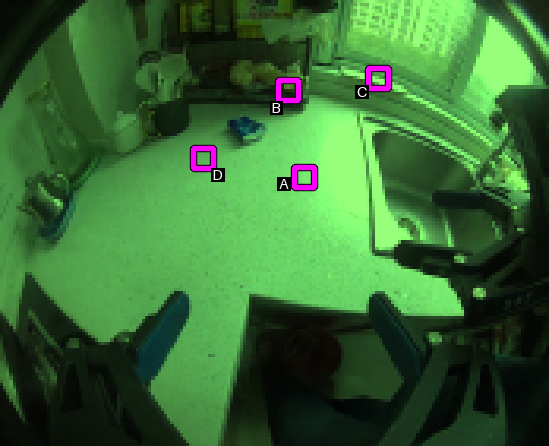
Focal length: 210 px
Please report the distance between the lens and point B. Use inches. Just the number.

15.0

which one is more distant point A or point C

point C

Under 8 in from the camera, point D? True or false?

False.

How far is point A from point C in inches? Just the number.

18.3

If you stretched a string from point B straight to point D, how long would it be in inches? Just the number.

9.5

